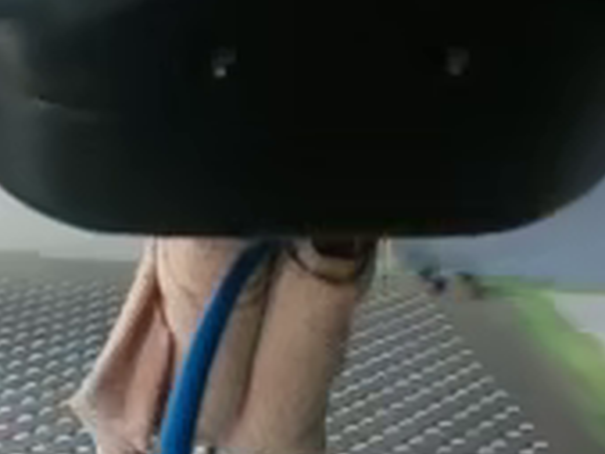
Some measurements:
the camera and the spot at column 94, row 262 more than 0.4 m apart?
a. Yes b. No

a

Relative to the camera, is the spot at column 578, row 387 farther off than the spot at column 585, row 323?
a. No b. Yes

a

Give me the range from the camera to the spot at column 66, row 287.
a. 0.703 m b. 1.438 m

a

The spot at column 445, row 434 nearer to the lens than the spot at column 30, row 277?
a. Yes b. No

a

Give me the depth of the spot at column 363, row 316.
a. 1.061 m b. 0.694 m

b

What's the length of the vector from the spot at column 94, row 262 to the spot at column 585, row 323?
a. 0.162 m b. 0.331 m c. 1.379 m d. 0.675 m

b

